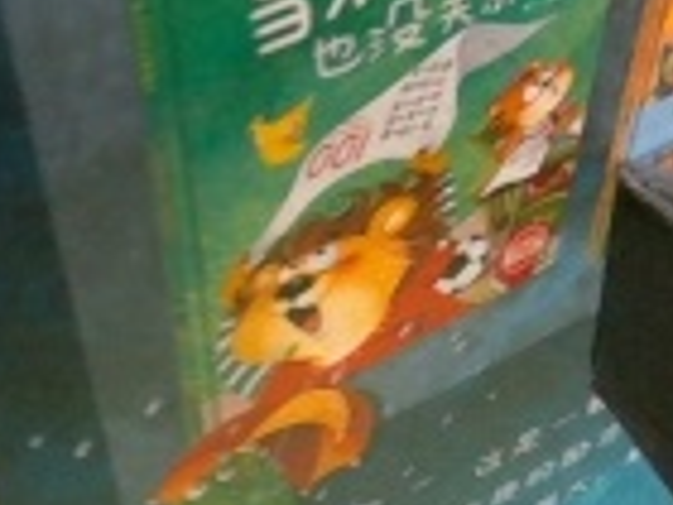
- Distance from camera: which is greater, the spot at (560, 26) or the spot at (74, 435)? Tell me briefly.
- That would be the spot at (560, 26).
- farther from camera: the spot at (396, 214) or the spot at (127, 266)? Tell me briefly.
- Farther: the spot at (396, 214)
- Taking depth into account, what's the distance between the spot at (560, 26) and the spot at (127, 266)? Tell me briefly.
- Just about 56 millimetres.
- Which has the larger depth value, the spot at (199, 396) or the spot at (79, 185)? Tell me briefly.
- The spot at (199, 396), by depth.
